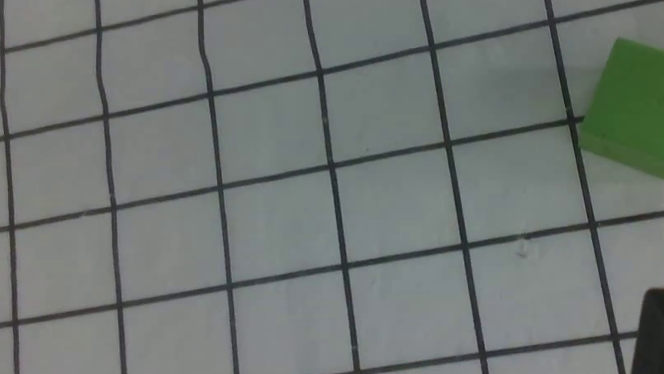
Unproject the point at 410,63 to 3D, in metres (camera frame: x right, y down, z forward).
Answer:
(0.031, -0.049, 0.294)

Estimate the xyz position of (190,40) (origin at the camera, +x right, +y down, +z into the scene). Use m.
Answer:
(-0.060, -0.062, 0.322)

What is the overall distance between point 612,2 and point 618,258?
0.322 ft

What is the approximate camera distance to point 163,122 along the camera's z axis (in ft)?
1.045

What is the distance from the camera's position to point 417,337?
276 millimetres

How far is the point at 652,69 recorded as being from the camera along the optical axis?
0.236m

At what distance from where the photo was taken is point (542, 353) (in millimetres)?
264

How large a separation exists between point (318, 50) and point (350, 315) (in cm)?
10.7

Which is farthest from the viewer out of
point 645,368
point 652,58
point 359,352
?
point 359,352

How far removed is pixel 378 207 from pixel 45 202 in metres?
0.142

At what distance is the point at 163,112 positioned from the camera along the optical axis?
31.9cm

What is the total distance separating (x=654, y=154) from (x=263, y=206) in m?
0.148

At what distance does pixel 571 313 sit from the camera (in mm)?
263

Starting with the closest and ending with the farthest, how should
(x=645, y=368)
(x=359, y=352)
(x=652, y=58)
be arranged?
(x=645, y=368), (x=652, y=58), (x=359, y=352)

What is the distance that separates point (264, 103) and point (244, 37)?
31 mm

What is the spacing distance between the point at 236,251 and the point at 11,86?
0.130m

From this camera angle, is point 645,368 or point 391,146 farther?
point 391,146

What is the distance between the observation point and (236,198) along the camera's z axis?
304 millimetres

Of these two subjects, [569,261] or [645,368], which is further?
[569,261]

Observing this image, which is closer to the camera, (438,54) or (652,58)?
(652,58)

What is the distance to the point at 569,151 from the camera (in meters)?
0.272

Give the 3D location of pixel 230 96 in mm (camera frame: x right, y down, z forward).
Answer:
(-42, -38, 313)

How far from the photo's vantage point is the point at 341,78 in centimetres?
30.1
